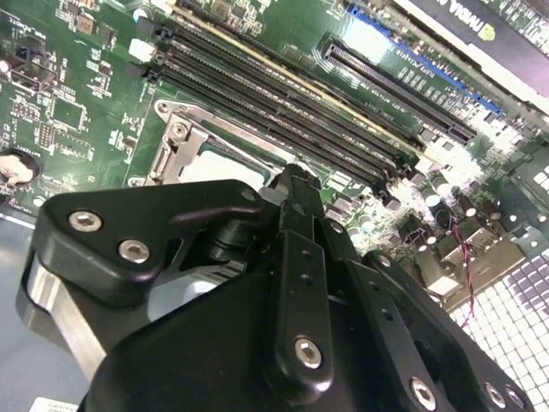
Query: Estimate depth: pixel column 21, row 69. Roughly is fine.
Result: It's about 6 in away.
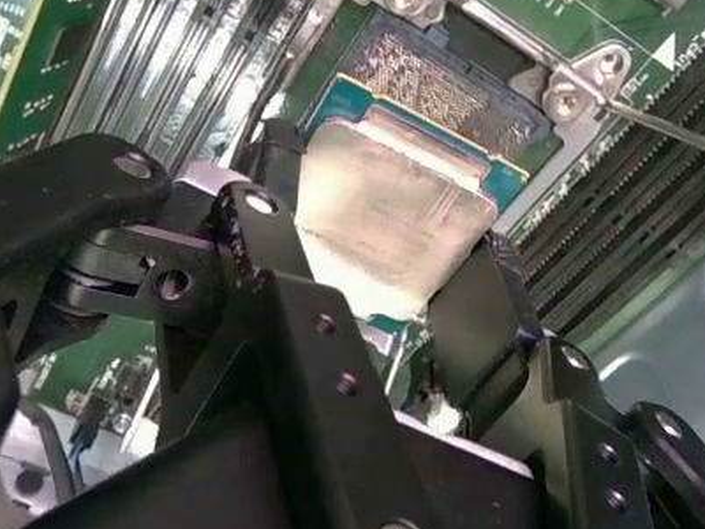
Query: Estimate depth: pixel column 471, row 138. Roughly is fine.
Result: It's about 7 in away.
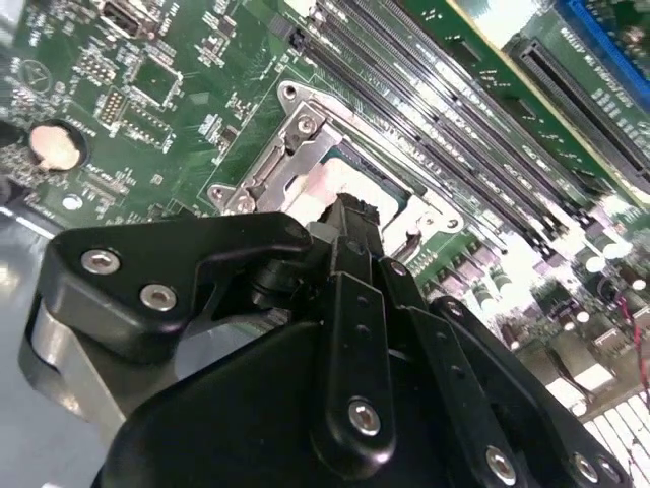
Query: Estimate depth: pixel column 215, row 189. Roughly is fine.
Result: It's about 7 in away.
